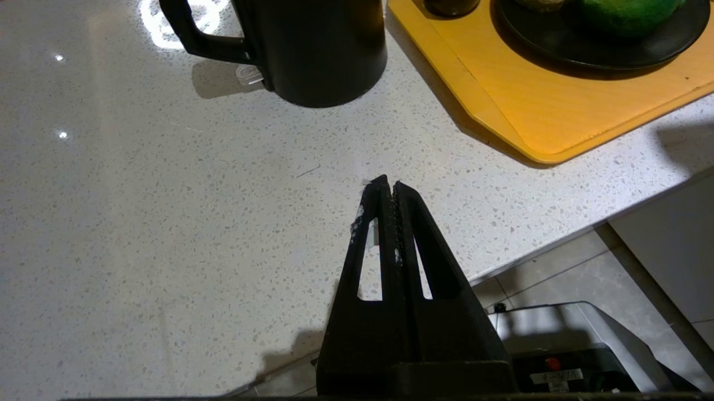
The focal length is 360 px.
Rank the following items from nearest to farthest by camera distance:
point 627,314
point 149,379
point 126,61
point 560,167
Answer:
point 149,379
point 560,167
point 126,61
point 627,314

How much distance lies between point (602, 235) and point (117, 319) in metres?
1.283

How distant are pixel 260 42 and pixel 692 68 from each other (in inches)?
16.70

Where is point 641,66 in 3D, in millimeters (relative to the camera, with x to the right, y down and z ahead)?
(276, -134, 347)

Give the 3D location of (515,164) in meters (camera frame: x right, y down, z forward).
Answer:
(0.142, -0.037, 0.325)

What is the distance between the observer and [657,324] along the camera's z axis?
1.004m

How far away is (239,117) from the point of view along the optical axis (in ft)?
1.221

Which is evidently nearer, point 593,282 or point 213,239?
point 213,239

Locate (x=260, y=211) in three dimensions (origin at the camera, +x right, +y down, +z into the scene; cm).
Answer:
(-8.7, 0.6, 32.7)

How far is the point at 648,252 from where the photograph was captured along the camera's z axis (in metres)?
0.967

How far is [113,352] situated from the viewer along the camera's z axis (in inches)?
11.28

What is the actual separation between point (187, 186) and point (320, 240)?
144mm

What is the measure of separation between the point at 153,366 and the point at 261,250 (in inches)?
4.70

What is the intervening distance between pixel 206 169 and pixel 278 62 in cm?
12.3

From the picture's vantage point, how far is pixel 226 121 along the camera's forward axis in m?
0.371

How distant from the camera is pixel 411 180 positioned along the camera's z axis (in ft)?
1.074

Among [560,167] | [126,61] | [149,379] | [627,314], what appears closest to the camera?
[149,379]

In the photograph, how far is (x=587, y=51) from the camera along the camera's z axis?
1.176ft

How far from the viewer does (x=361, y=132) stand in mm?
352

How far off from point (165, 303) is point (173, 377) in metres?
0.060

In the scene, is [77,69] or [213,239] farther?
[77,69]

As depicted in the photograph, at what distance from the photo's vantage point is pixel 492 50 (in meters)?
0.383
